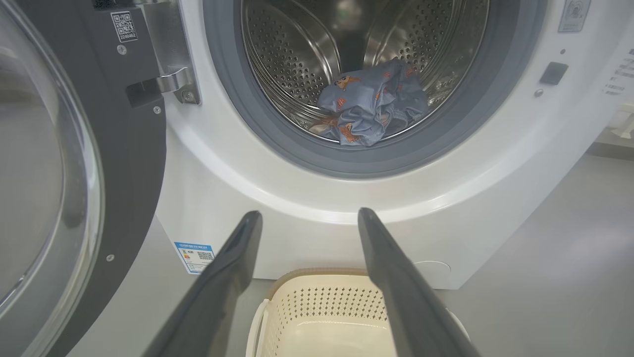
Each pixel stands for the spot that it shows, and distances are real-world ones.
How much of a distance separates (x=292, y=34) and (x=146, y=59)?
1.003 feet

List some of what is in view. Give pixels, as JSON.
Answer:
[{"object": "large round black-rimmed glass door", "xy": [133, 163]}]

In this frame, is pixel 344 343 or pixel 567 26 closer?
pixel 567 26

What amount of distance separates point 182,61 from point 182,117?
0.064 meters

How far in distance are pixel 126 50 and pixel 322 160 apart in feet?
0.717

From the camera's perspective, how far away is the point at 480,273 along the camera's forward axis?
54.8 cm

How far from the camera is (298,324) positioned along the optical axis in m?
0.437

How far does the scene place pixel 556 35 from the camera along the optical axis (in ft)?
0.712

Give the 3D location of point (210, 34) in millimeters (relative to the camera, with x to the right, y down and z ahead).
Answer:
(-101, -131, 224)

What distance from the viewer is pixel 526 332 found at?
44.7 centimetres

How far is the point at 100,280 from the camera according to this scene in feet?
0.694

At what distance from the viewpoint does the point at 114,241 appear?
21.3 cm

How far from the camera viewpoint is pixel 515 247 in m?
0.615

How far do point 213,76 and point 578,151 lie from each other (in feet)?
1.415

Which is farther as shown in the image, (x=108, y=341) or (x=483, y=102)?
(x=108, y=341)

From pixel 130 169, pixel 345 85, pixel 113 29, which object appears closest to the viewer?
pixel 113 29

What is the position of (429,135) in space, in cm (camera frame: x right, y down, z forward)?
(14.2, -4.8, 30.8)

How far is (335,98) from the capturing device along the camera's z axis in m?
0.381
